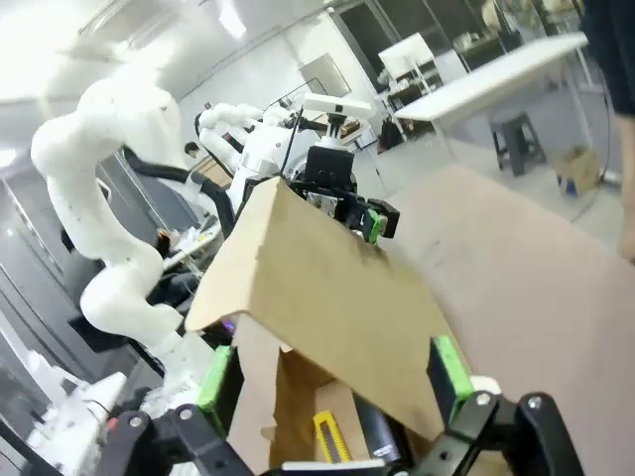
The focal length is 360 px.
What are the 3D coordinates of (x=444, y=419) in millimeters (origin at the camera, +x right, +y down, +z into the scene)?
(45, 62, 111)

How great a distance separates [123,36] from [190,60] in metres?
1.882

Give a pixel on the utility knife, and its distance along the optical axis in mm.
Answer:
(329,436), 357 mm

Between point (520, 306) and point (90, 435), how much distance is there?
95.9 centimetres

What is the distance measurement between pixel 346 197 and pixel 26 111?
3.212m

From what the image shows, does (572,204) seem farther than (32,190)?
No

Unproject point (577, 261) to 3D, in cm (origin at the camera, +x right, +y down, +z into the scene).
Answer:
(31.3, 1.8, 35.1)

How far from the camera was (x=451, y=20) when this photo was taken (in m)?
5.215

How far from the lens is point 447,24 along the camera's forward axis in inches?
206.45

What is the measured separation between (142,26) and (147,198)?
2890 millimetres

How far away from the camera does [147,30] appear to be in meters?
2.510

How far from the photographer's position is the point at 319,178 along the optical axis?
1.296 feet

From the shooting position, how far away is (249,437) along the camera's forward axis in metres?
0.419

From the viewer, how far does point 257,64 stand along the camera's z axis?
17.697 feet

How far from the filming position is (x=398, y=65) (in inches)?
164.37

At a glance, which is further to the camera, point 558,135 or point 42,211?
point 42,211

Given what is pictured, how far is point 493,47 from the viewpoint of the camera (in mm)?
4757

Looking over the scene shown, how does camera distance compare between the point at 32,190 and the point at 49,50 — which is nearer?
the point at 49,50
